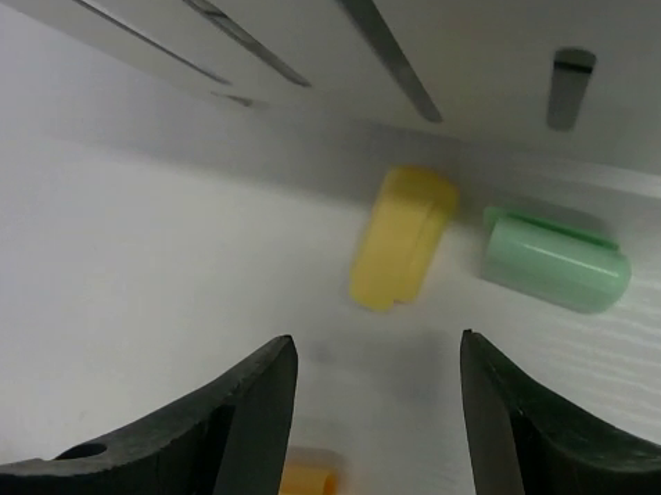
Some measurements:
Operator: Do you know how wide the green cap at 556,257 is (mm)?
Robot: 23 mm.
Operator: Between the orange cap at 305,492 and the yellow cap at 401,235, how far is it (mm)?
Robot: 90 mm.
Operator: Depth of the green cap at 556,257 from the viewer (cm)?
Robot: 15.2 cm.
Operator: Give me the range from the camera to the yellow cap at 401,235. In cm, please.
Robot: 16.7 cm.
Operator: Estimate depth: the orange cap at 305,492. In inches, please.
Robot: 7.0 in.
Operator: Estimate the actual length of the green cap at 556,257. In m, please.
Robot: 0.040 m.
